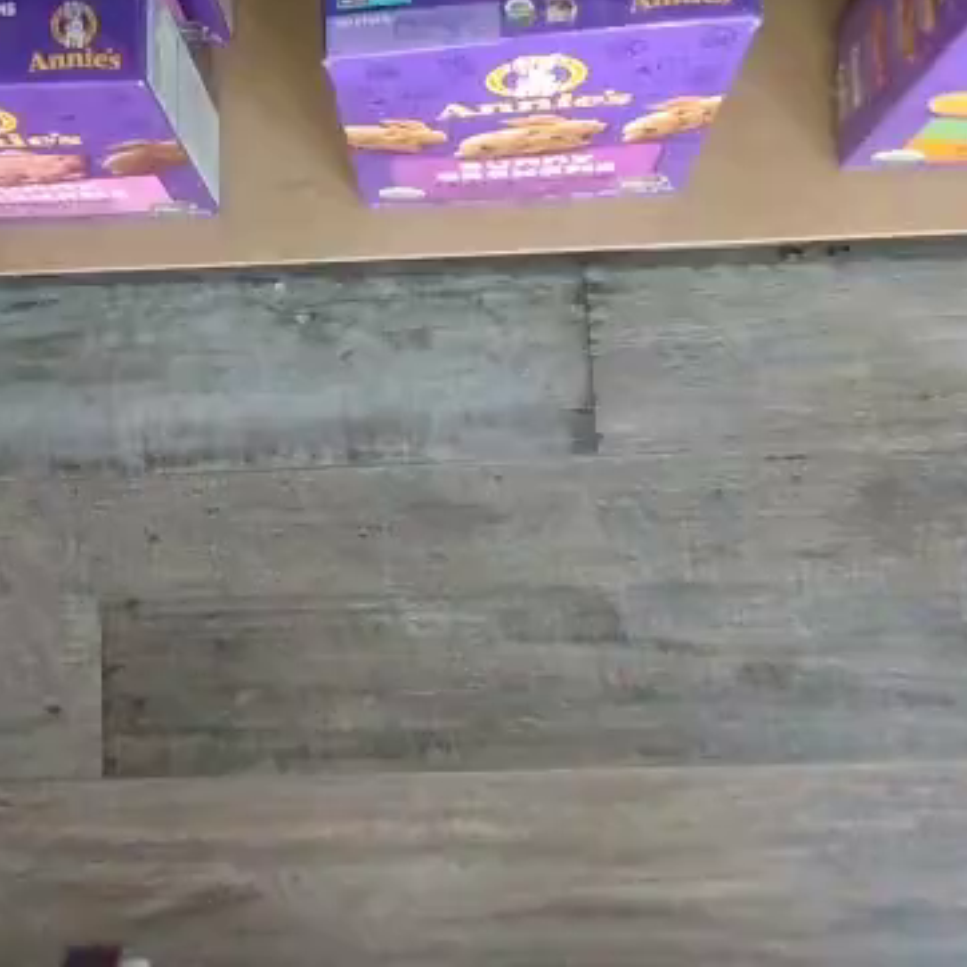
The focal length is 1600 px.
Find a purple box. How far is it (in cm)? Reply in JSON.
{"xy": [516, 57], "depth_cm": 53.0}
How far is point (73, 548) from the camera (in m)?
0.78
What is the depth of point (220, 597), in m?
0.77
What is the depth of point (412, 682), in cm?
74.7
